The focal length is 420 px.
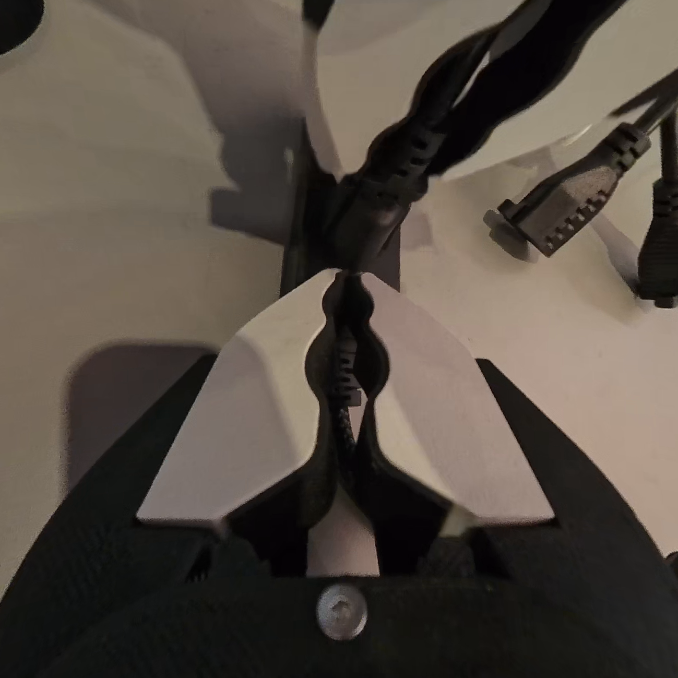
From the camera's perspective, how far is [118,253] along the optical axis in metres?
0.147

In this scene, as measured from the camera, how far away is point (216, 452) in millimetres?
77

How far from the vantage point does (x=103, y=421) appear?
0.130m

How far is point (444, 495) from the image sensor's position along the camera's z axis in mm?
69

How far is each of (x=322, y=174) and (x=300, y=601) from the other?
13.6cm

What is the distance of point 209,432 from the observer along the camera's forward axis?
8.0 cm

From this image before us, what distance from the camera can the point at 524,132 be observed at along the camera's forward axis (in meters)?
0.099

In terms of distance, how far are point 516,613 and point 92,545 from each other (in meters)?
0.058

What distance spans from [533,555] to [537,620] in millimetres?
11

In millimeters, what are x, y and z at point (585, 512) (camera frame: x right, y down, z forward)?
(38, 27, 66)

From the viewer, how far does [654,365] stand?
0.712ft

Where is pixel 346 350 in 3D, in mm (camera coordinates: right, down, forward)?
(2, 3, 135)

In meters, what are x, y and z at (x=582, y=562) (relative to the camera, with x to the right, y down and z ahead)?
(0.034, 0.031, 0.060)

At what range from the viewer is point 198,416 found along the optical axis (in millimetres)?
84

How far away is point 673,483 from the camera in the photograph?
19.4 cm
